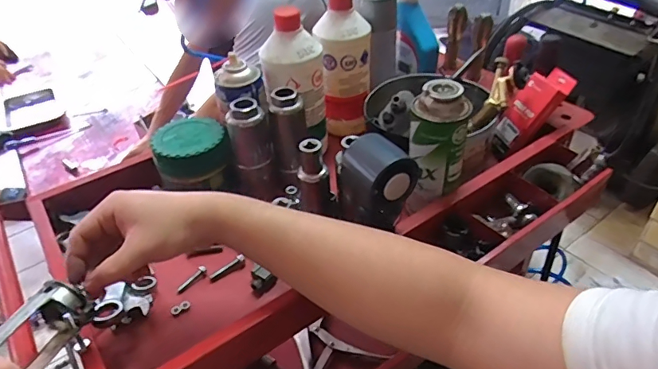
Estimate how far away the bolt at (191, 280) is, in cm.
53.3
